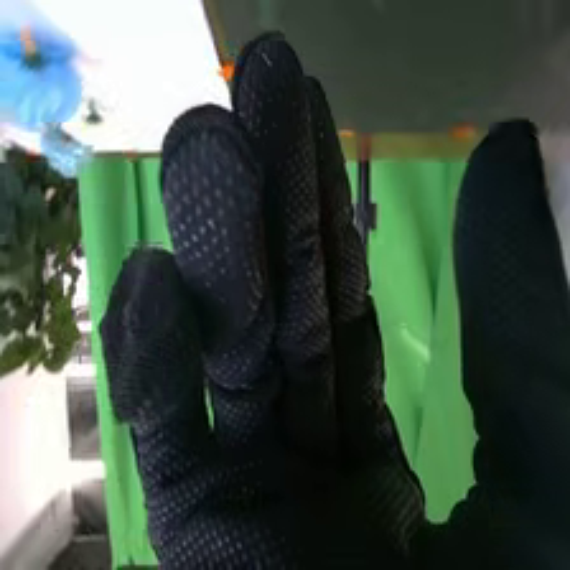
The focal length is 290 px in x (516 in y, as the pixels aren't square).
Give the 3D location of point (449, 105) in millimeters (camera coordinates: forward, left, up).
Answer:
(280, -158, 98)

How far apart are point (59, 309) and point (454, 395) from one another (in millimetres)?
3370

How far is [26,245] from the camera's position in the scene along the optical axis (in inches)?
99.38

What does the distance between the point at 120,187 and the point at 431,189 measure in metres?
1.436

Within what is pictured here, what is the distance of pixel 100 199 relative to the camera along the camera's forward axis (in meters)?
1.270

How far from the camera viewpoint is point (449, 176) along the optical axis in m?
1.323

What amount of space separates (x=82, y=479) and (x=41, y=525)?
608mm

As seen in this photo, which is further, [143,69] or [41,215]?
[41,215]

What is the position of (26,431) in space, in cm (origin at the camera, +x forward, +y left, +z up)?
(286.3, 262.1, -83.7)

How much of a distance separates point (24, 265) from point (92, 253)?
1962 mm

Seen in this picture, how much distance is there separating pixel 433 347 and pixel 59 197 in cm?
306.1

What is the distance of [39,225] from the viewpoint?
250.4 centimetres

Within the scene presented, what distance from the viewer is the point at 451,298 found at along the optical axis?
1368 mm

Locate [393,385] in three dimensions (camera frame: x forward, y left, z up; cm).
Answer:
(135.5, -49.7, -27.2)

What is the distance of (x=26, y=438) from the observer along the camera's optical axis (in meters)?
2.864

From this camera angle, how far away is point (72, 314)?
113.82 inches

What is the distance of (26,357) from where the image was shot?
2.659m

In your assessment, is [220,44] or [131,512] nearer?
[220,44]

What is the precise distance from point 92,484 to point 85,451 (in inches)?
12.27

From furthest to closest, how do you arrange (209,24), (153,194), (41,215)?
(41,215), (153,194), (209,24)

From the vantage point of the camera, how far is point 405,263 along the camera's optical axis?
4.369ft

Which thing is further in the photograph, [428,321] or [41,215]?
[41,215]

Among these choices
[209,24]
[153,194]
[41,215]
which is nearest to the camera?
[209,24]
